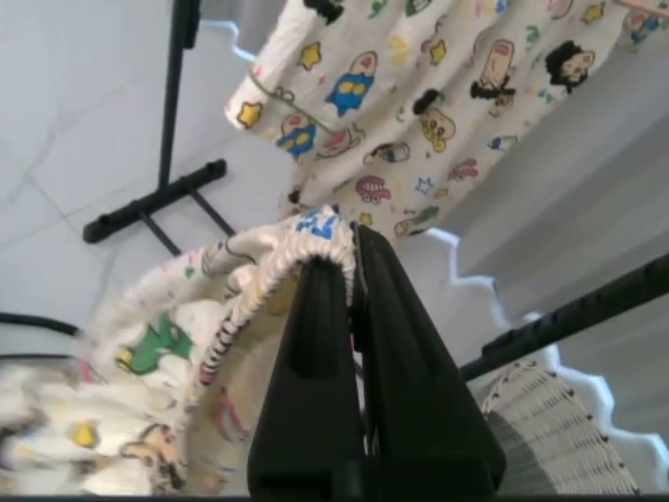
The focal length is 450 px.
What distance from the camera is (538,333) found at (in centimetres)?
57.8

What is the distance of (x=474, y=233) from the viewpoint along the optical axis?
1312 millimetres

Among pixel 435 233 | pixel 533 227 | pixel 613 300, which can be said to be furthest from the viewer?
pixel 435 233

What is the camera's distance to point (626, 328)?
3.764 ft

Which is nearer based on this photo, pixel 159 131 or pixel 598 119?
pixel 598 119

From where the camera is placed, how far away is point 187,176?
1.11 meters

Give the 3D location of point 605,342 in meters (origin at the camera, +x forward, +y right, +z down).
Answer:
(1.210, 0.706, 0.238)

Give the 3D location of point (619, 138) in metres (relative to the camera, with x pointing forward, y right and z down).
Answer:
(0.943, 0.578, -0.229)

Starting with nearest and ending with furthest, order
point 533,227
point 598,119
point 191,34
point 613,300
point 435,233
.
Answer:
point 613,300 < point 191,34 < point 598,119 < point 533,227 < point 435,233

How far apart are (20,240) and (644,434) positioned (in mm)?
1650

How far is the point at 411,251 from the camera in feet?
4.37

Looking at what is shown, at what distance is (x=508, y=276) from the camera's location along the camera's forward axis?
1307 millimetres

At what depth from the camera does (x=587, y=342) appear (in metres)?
1.25

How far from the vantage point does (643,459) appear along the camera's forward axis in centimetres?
127.0

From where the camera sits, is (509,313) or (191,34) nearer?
(191,34)

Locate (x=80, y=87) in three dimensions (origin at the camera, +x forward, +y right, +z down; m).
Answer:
(1.154, -0.681, -0.439)

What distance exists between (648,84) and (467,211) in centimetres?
51.4

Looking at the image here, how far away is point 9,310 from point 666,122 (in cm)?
131.3

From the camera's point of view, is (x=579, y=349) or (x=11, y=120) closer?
(x=11, y=120)

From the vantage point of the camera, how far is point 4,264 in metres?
0.87

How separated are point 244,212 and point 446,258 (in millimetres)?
614

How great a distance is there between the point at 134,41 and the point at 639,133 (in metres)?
1.33

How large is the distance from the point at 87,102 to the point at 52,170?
0.790 ft
